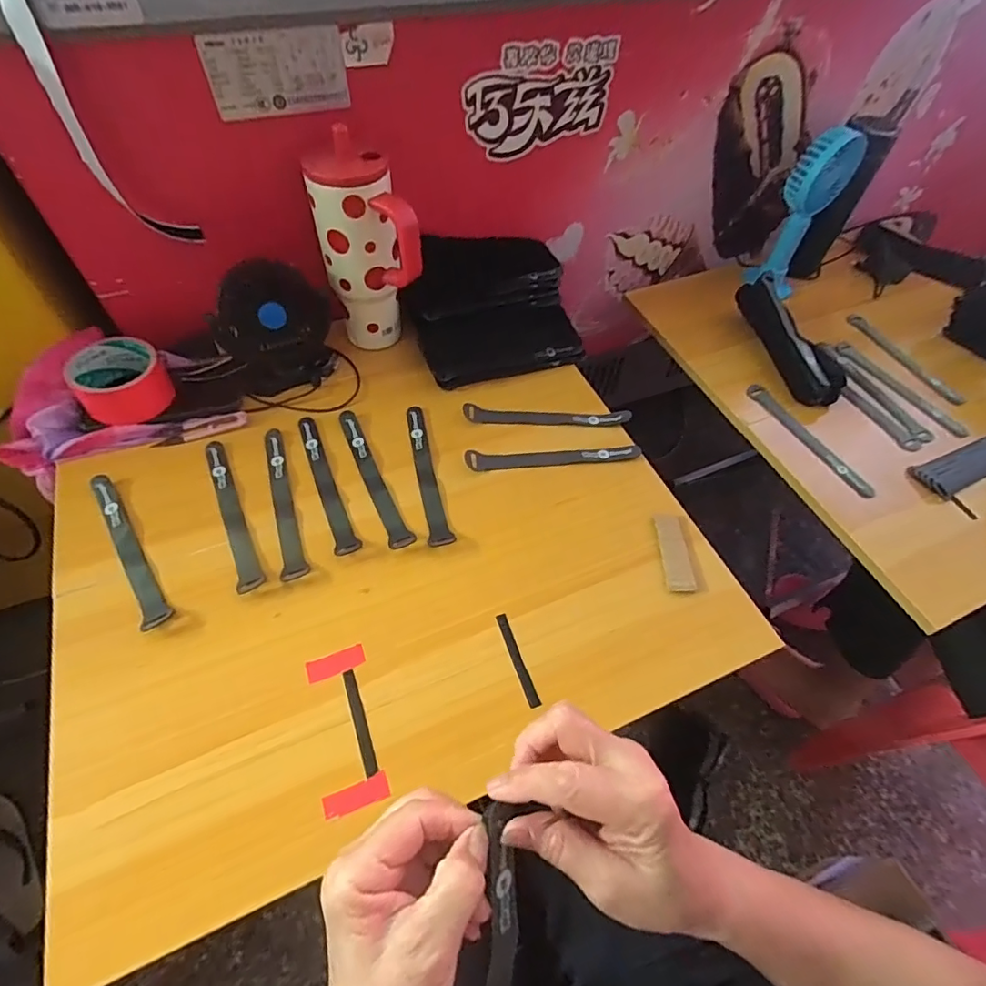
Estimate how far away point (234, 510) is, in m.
0.52
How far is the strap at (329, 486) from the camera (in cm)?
55.0
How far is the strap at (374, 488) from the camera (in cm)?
55.4
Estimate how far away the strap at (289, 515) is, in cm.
53.4
